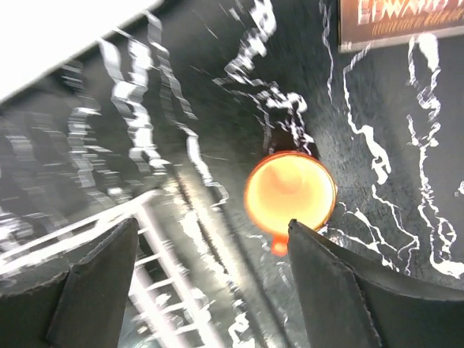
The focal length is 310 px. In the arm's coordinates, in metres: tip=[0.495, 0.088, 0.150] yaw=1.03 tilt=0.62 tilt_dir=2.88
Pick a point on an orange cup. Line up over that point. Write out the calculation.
Orange cup: at (289, 185)
Going straight down, the gripper lands at: (242, 168)
Gap right in the picture ~ 0.040 m
Gap up in the picture ~ 0.000 m
Picture right, in the arm's axes = (cos(yaw), sin(yaw)) = (cos(1.03), sin(1.03)) = (0.515, 0.857)
Picture up, in the arm's axes = (-sin(yaw), cos(yaw)) = (-0.857, 0.515)
Move = gap right * picture right + gap up * picture up = 0.040 * (0.515, 0.857) + 0.000 * (-0.857, 0.515) = (0.021, 0.034) m
Goal = tip + move = (0.495, 0.088) + (0.021, 0.034) = (0.516, 0.122) m
Distance to move = sqrt(0.021**2 + 0.034**2) = 0.040 m
Lined up already (within 0.02 m)? 0.040 >= 0.02, so no
